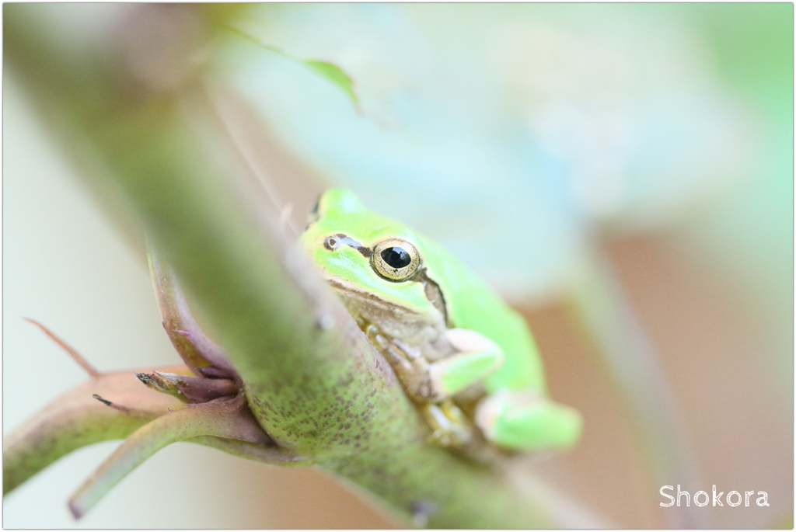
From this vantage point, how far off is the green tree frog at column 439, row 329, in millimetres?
76
